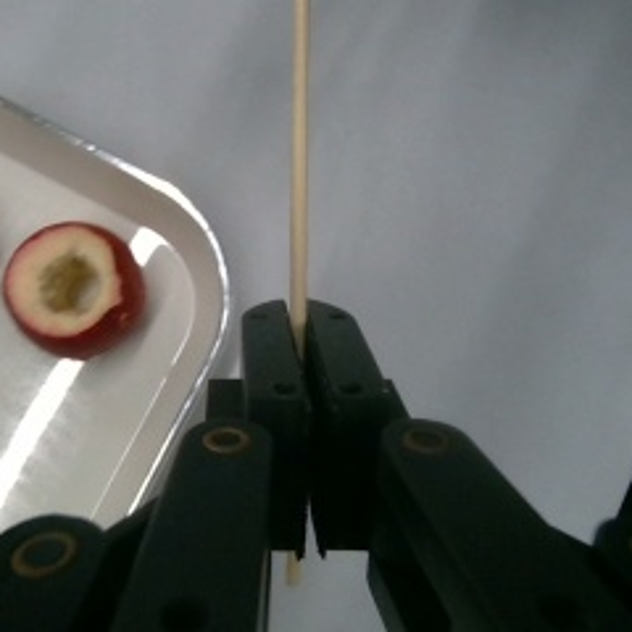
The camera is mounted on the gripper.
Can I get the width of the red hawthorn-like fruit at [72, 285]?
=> Roughly 2.9 cm.
